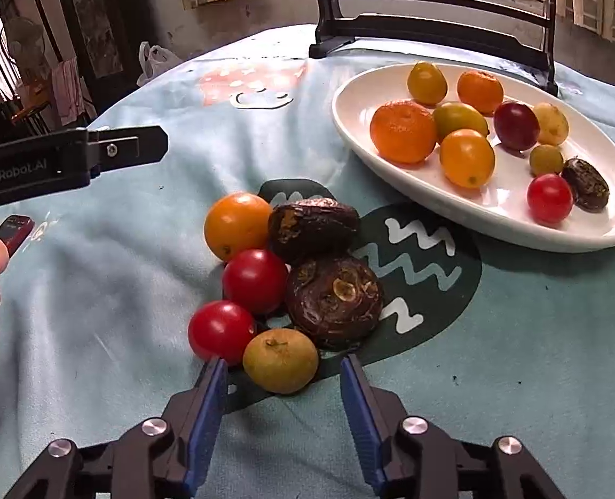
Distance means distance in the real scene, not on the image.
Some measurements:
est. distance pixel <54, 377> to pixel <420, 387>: 19.1 cm
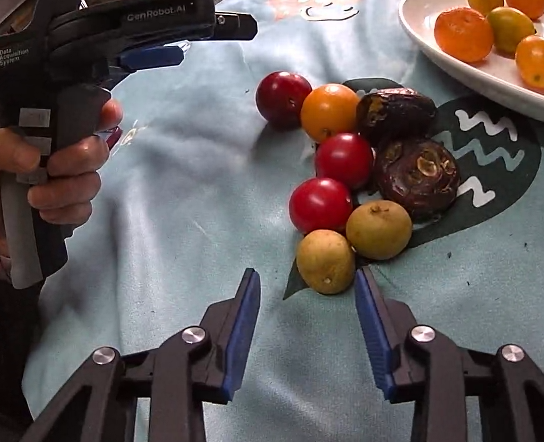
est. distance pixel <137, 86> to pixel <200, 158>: 24.3 cm
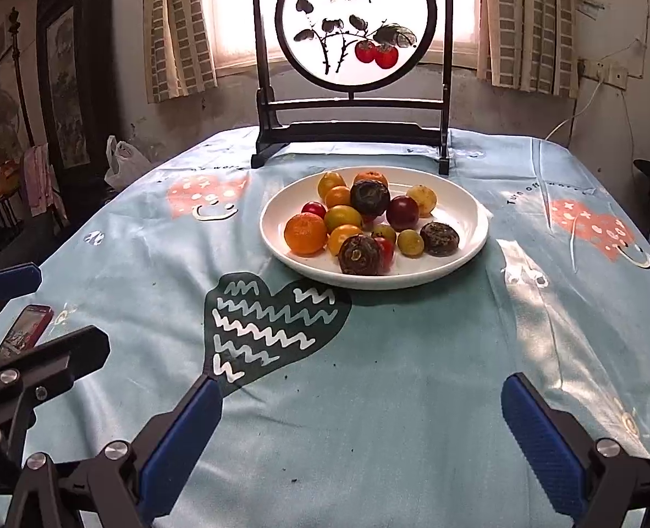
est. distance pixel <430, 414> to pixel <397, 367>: 4.8 cm
